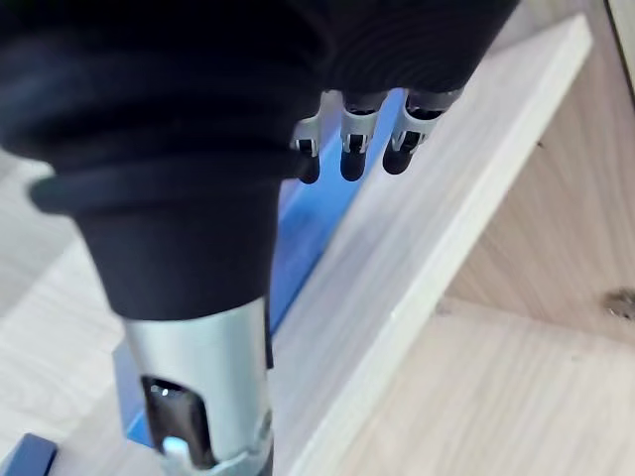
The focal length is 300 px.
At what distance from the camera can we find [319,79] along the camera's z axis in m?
0.062

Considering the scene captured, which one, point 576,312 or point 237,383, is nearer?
point 237,383

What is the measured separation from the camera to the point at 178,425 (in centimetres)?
6.8

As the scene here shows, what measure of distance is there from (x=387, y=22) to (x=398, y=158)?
0.283 ft

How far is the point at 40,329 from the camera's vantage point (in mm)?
398

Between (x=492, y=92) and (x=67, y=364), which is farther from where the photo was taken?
(x=67, y=364)

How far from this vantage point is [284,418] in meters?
0.152

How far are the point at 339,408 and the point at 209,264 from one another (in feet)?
0.371

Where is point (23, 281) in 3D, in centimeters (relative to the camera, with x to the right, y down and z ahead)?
(-36.8, 4.1, 38.4)

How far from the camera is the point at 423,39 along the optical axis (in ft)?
0.214

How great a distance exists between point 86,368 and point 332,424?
1.441 feet

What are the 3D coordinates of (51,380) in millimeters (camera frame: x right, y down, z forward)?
(-355, 182, 410)

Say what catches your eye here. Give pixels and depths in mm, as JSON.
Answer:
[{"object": "shelf board", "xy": [437, 249], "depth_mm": 148}, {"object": "folder", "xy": [309, 219], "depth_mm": 241}]

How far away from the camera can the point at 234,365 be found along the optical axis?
0.067 metres

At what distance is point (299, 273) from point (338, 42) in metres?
0.177

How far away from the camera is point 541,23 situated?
0.182m

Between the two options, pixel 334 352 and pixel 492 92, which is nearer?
pixel 334 352

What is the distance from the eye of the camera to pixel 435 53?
0.069 meters
